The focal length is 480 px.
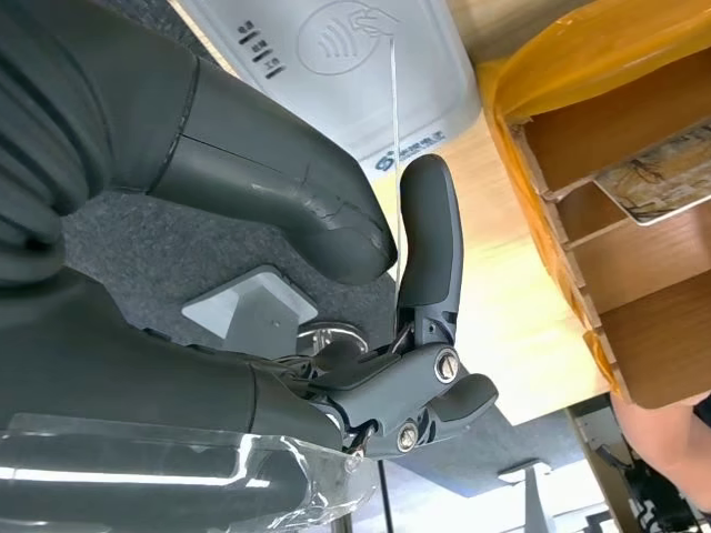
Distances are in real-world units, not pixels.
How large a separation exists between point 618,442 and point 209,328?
1.619 m

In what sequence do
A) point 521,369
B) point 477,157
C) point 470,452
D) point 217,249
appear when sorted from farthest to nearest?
point 470,452
point 217,249
point 521,369
point 477,157

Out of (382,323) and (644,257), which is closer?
(644,257)

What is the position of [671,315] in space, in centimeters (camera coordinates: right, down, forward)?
(18.1, 2.8, 25.8)

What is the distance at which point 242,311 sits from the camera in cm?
145.6

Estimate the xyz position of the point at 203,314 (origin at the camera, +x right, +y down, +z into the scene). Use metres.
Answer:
(-0.477, 0.154, 1.559)

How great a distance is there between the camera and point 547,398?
0.557 metres

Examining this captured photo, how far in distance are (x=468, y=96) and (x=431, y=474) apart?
337.5cm

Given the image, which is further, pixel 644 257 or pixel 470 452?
pixel 470 452

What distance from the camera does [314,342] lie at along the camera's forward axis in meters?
1.758

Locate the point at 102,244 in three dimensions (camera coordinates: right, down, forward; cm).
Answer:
(-67.2, -5.7, 133.5)

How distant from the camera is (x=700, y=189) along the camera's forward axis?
0.466 feet

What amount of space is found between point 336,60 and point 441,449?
2991 millimetres

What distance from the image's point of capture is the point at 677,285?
10.42 inches

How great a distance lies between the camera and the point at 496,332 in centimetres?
42.8

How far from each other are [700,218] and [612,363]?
9.5 cm

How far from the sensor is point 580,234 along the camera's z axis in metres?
0.205

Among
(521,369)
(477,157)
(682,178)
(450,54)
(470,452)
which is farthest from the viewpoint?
(470,452)

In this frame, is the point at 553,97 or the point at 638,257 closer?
the point at 553,97

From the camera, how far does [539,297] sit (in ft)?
1.302

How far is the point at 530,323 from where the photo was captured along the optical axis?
0.426 metres

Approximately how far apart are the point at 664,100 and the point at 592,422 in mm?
2962

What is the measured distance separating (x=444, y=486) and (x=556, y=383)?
331.3 centimetres
